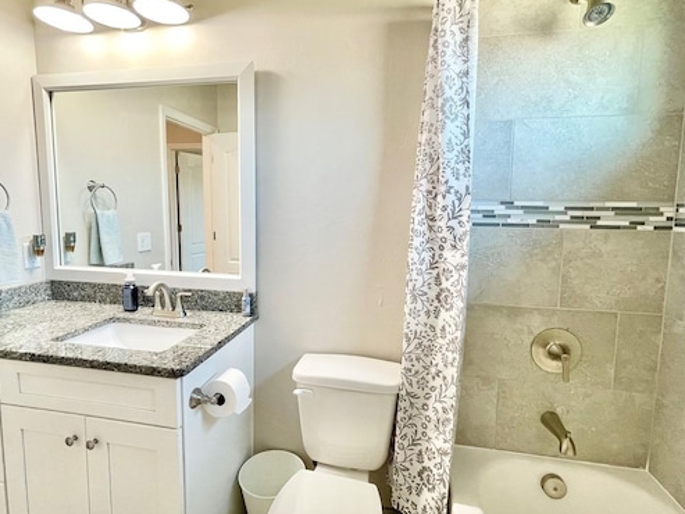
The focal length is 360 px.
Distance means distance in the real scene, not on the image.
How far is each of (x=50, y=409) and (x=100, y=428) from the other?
0.63 feet

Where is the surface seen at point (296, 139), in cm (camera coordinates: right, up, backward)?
(-20, 50, -149)

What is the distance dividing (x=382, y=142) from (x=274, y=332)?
0.94 metres

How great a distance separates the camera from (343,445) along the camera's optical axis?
142 centimetres

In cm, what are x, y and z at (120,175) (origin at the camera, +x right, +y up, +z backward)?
(-107, 40, -169)

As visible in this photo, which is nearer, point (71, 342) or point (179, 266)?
point (71, 342)

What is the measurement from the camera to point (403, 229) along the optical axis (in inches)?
58.2

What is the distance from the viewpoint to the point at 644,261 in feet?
4.42

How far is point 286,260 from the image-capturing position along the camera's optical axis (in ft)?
5.15

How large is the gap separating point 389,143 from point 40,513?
182cm

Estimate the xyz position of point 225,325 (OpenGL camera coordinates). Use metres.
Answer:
(-0.48, -0.27, -1.46)

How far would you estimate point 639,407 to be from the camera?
1419mm

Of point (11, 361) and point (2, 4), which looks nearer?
point (11, 361)

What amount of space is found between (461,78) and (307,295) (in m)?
1.01

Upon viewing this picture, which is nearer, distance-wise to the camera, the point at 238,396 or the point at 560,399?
the point at 238,396

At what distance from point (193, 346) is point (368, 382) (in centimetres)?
63

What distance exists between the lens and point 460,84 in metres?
1.18

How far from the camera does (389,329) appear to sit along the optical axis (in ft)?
5.06

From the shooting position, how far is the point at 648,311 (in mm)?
1371

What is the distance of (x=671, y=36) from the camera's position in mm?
1241

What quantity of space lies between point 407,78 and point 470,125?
1.26 ft
